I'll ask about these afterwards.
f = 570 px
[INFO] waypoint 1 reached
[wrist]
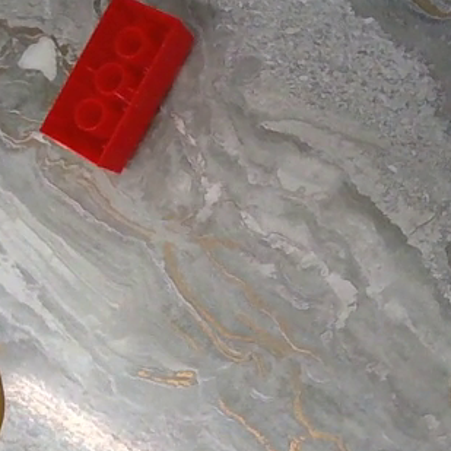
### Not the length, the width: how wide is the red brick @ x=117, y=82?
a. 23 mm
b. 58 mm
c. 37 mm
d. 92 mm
c. 37 mm

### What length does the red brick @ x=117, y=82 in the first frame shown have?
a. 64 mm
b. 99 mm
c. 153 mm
a. 64 mm

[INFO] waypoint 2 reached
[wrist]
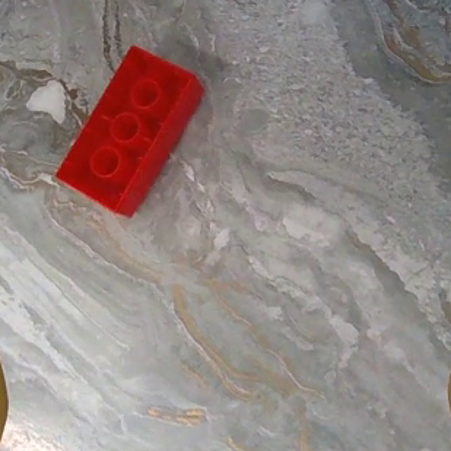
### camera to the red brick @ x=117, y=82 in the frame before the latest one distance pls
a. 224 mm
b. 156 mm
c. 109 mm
a. 224 mm

